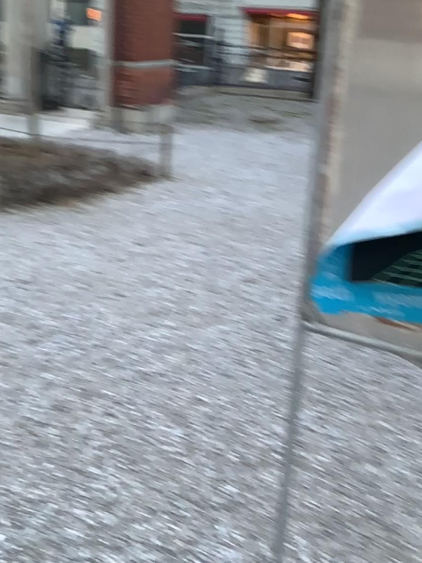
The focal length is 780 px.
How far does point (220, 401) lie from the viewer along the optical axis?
3.35m

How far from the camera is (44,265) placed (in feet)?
16.3

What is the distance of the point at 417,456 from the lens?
9.80 ft

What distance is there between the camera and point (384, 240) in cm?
144

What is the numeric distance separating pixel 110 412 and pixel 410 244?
2003mm

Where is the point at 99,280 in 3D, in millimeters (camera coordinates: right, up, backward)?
(-680, 6, -4751)

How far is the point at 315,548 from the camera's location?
246 centimetres

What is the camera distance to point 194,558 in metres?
2.37

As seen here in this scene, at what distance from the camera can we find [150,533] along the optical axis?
247cm

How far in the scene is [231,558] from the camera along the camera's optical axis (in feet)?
7.78

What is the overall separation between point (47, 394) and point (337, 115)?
222 cm

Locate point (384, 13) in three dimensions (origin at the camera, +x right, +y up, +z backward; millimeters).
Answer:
(307, 473, -1351)

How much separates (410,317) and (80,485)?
5.14ft

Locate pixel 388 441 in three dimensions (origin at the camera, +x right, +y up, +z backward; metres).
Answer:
(0.69, -0.62, -3.10)

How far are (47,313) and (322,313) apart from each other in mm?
2845

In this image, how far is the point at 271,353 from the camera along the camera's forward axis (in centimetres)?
387
